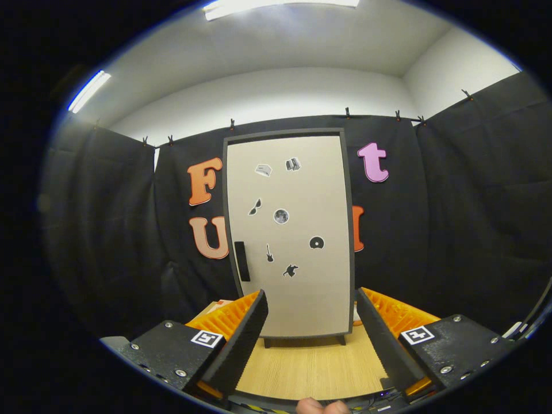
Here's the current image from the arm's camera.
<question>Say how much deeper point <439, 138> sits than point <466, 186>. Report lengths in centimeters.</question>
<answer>Point <439, 138> is 17.7 centimetres farther back.</answer>
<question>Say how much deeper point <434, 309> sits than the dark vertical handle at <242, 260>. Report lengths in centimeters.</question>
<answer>Point <434, 309> is 26.1 centimetres farther back.</answer>
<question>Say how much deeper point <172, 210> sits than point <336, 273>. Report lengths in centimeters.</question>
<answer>Point <172, 210> is 72.3 centimetres farther back.</answer>
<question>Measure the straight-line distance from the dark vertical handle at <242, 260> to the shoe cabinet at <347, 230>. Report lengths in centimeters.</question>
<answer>approx 29.9 centimetres</answer>
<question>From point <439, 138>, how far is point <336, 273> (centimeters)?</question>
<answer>Close to 125.9 centimetres.</answer>
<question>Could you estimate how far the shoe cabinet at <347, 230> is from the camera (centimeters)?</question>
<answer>46.8 centimetres, roughly.</answer>
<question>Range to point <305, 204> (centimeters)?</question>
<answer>I'd say 48.4 centimetres.</answer>
